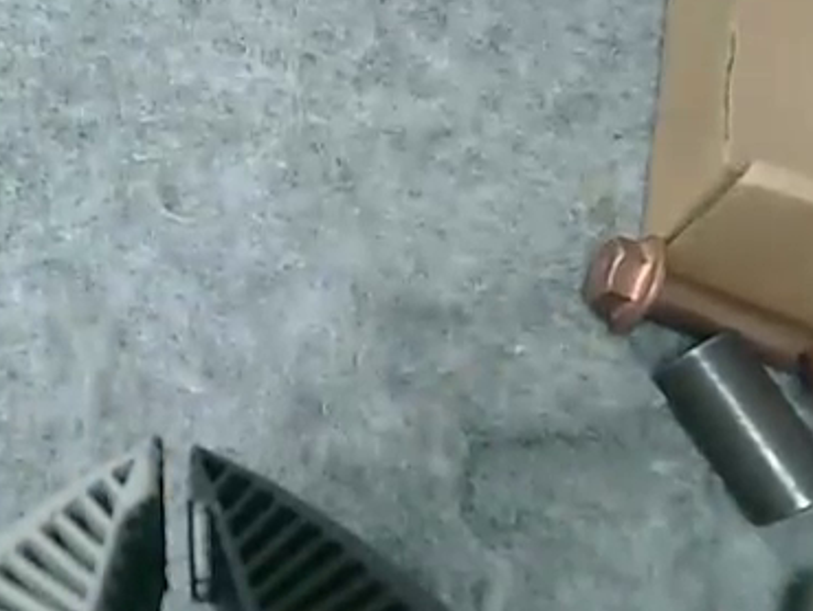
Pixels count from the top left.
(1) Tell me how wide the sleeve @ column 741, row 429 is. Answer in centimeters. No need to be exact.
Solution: 2 centimeters
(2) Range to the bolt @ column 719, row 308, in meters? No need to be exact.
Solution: 0.20 meters
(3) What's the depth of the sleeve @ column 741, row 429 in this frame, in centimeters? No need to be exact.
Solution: 18 centimeters
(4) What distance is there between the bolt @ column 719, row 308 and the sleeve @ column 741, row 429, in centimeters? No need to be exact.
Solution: 3 centimeters
